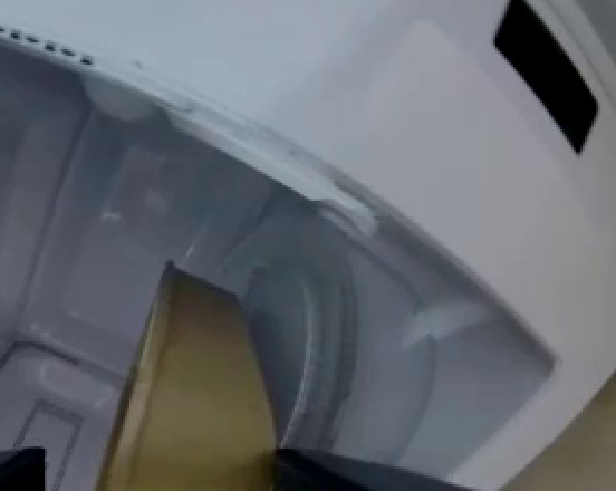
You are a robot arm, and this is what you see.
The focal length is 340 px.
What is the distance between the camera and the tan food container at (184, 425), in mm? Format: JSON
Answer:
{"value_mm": 76}
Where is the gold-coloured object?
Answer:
Inside the white appliance's cavity
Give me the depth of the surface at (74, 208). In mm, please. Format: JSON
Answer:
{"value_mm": 249}
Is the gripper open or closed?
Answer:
The gripper is partly open, with its dark fingers apart at the bottom edge of the photo.
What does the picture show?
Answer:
A tilted close-up shows a gold-tan container near dark gripper fingers, inside the grey cavity of a white, curved appliance with a black panel on its outside.
